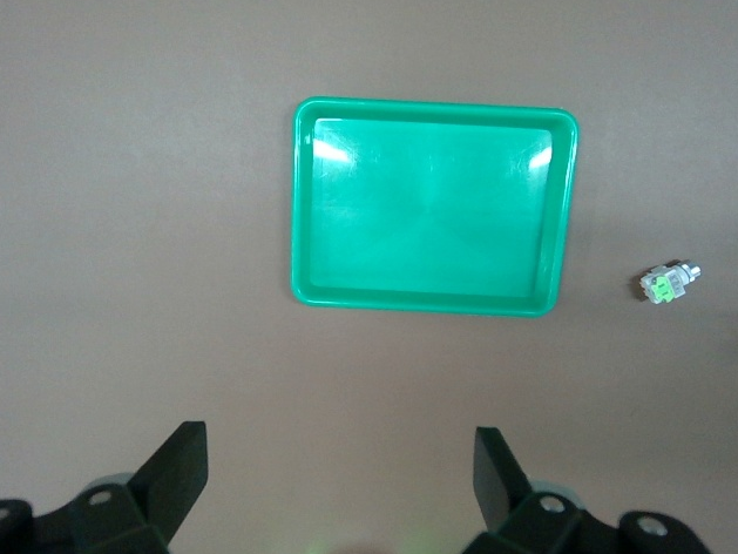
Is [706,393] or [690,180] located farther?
[706,393]

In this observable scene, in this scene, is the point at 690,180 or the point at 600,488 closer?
the point at 690,180

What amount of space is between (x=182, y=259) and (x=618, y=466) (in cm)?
67.7

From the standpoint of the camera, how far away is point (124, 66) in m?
0.547

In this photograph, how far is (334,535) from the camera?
0.680m

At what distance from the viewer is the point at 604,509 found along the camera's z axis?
665mm

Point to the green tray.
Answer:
[302, 205]

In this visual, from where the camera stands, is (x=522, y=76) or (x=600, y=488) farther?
(x=600, y=488)

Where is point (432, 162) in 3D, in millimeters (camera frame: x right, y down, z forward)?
(78, -142, 565)

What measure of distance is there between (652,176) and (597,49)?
16.9 cm

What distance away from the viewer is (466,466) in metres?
0.653

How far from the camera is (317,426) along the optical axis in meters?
0.642

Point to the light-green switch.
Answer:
(668, 284)

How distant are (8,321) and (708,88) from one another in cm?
94.6

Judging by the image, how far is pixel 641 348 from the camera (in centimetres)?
61.3

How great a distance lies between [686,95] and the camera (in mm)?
546

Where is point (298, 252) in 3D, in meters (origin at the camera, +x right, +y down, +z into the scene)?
(-0.088, -0.030, 0.570)

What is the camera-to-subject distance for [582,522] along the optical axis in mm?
101

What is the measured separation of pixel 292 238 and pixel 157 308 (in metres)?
0.214
